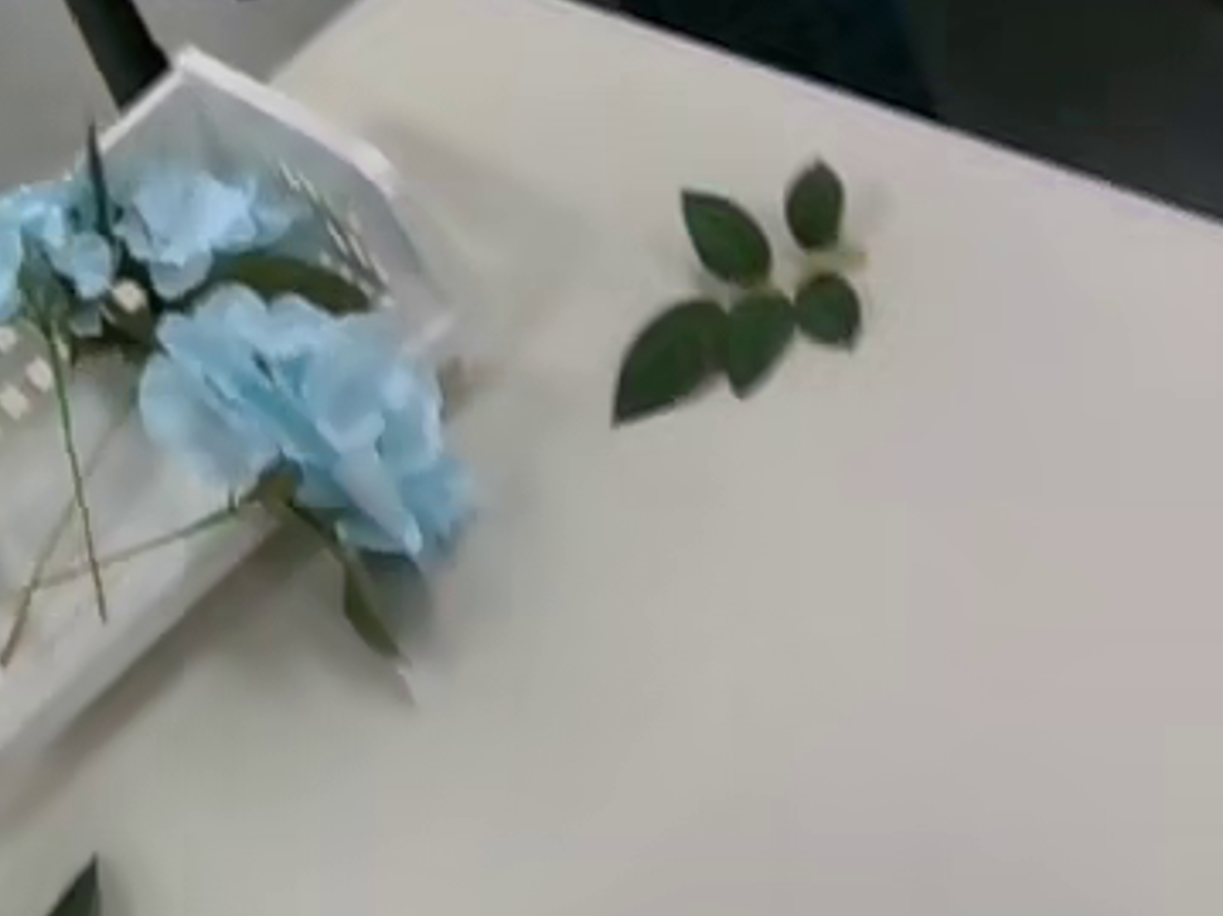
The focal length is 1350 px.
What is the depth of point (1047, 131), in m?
1.66
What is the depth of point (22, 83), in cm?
213.5
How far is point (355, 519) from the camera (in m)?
0.62
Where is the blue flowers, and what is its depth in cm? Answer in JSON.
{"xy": [284, 406], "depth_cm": 60.0}
